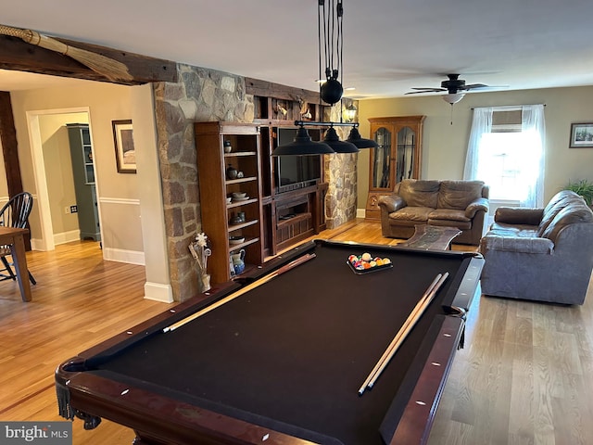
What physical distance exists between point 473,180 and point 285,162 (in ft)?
11.9

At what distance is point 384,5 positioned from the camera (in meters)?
2.38

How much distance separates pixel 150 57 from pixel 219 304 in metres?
2.54

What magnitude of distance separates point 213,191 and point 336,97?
2.15 m

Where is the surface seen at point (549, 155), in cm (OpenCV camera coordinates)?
(436, -115, 714)

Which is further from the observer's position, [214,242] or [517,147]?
[517,147]

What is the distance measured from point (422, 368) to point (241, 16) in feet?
7.29

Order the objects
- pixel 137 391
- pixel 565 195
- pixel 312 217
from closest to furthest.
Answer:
pixel 137 391 < pixel 565 195 < pixel 312 217

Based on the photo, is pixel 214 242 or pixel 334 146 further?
pixel 214 242

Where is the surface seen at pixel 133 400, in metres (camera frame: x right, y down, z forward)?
(-0.52, 0.57, 1.32)

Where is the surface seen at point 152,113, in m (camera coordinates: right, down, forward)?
(-1.37, -1.03, 3.94)

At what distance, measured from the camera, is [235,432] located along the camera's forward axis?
1.16 metres

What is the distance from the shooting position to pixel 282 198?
6.07 metres

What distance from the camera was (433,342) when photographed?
5.46 feet

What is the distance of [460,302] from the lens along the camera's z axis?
2070 millimetres

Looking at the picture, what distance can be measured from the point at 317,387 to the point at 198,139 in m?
3.29

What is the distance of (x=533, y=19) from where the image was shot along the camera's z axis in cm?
275

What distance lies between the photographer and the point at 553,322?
3.67 metres

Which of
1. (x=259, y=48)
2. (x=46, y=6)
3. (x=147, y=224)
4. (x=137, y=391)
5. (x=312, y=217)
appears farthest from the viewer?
(x=312, y=217)

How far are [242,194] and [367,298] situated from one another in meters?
2.83

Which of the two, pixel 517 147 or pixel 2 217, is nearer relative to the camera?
pixel 2 217

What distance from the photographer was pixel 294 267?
285cm

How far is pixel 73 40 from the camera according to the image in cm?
305
